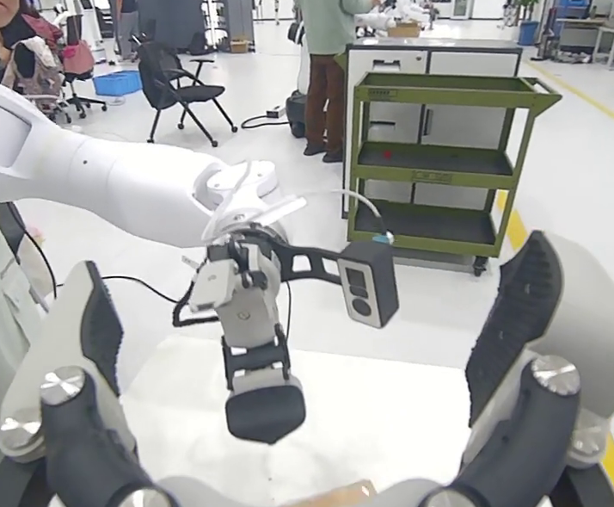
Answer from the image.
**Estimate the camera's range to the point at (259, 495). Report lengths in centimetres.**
45.9 centimetres.

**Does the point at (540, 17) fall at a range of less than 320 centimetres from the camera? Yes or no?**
No.

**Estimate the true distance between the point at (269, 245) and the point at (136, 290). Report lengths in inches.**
61.2 inches.

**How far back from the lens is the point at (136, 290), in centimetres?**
172.8 centimetres.

